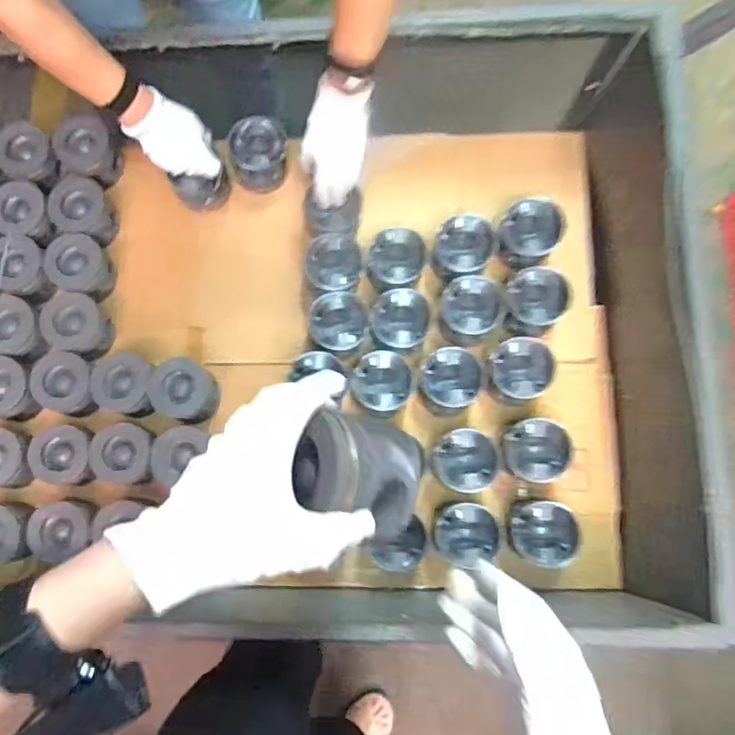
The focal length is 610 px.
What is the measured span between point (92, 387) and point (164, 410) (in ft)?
0.359

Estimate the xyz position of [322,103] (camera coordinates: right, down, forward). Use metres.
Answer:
(-0.060, -0.324, 0.787)

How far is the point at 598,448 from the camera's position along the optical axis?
0.944 meters

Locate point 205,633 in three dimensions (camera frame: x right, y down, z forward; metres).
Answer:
(-0.186, 0.305, 0.662)

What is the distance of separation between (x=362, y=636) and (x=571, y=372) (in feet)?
1.681

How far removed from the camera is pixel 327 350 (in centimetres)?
90.4

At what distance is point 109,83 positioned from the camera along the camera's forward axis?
0.729 m

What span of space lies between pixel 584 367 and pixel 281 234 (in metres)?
0.511

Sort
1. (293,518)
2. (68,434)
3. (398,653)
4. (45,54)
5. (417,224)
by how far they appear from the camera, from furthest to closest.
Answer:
1. (398,653)
2. (417,224)
3. (68,434)
4. (45,54)
5. (293,518)

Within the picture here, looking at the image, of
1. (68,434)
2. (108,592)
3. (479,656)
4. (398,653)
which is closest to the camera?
(108,592)

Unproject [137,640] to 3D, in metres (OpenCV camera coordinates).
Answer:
(-0.252, 0.299, 0.625)

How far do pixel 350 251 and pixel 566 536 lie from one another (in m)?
0.512

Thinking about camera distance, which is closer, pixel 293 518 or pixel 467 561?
pixel 293 518

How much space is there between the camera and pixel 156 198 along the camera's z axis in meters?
0.982

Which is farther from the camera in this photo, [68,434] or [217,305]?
[217,305]

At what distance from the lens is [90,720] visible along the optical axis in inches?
11.74

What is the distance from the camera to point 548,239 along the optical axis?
94.4 centimetres

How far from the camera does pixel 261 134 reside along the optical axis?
0.958 metres

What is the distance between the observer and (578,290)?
3.225ft

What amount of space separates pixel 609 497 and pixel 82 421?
80.4cm

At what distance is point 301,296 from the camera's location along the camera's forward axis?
38.31 inches

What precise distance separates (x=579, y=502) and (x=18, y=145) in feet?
3.363

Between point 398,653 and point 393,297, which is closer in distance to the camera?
point 393,297
